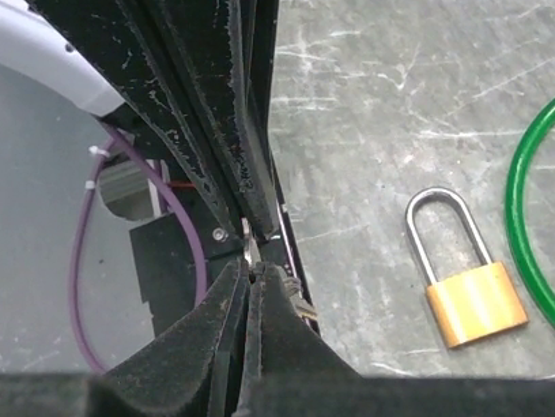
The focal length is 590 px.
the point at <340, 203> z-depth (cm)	46.8
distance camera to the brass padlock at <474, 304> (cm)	40.2
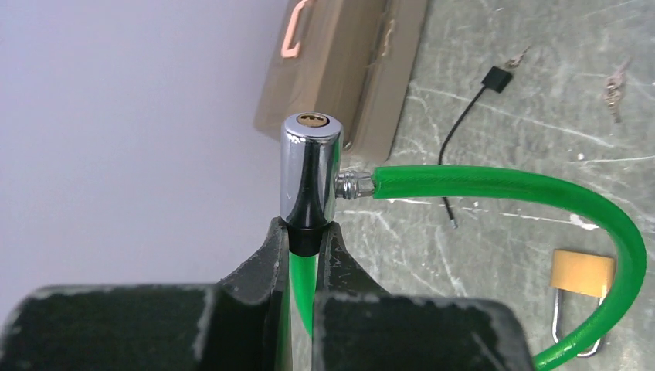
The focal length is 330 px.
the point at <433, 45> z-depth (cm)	63.6
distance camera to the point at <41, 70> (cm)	52.0
